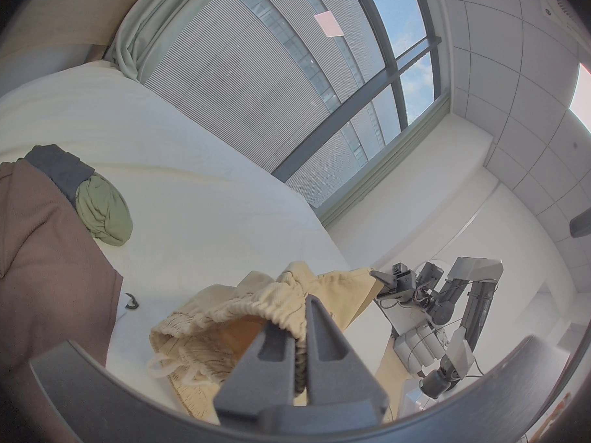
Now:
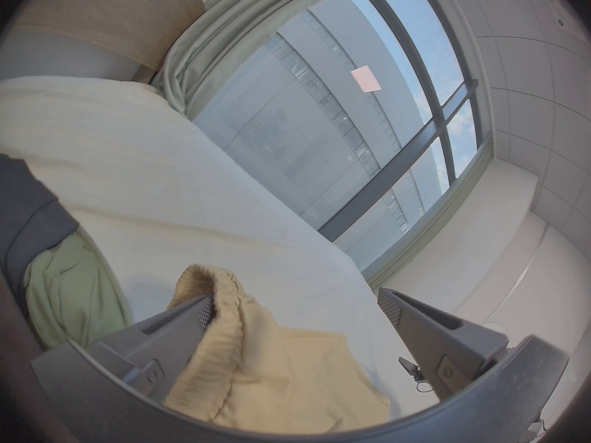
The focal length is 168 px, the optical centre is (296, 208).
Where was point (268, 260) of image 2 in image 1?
[211, 187]
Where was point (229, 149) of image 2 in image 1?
[180, 104]
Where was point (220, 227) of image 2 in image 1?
[174, 167]
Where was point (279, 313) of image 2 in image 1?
[216, 217]
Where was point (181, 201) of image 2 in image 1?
[146, 152]
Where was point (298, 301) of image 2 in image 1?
[234, 213]
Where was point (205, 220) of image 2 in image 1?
[163, 162]
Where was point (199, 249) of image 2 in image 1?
[161, 179]
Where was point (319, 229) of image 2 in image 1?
[272, 170]
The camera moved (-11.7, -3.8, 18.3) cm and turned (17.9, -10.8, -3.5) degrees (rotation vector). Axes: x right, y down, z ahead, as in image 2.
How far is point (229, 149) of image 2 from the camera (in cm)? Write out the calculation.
Same point in image 1: (180, 104)
Lens distortion: too large to triangulate
Depth ≈ 95.2 cm
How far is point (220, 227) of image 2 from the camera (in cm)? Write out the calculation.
Same point in image 1: (174, 167)
Lens distortion: too large to triangulate
Depth ≈ 34.6 cm
